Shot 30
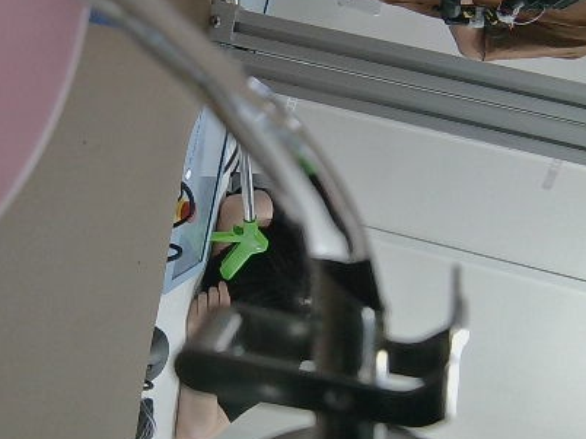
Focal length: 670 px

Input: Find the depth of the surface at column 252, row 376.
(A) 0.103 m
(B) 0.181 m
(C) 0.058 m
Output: (B) 0.181 m
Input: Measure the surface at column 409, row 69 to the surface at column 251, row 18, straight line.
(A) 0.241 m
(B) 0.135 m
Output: (B) 0.135 m
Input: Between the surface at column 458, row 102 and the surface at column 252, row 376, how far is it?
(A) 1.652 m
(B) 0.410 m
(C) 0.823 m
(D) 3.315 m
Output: (B) 0.410 m
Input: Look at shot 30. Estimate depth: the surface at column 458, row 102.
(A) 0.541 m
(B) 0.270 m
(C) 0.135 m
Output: (A) 0.541 m
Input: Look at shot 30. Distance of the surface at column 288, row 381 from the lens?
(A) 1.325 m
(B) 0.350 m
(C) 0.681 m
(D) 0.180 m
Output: (D) 0.180 m
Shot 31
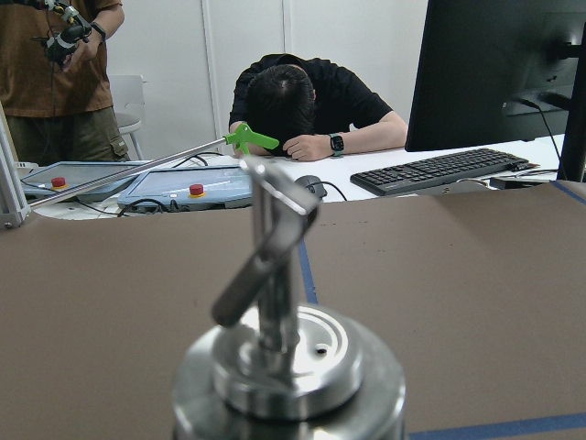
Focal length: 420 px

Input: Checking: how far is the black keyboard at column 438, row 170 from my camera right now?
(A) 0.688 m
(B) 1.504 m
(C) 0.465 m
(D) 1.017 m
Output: (D) 1.017 m
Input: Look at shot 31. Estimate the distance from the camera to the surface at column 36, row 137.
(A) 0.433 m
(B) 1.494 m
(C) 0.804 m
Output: (B) 1.494 m
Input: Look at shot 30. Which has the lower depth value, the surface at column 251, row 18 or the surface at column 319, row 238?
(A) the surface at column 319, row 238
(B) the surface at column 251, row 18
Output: (A) the surface at column 319, row 238
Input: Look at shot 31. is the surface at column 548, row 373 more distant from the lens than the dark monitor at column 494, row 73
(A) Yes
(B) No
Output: (B) No
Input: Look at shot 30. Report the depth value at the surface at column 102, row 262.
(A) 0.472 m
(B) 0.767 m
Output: (A) 0.472 m
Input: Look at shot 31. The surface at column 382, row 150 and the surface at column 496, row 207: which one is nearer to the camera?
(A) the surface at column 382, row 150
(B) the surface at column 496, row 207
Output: (B) the surface at column 496, row 207
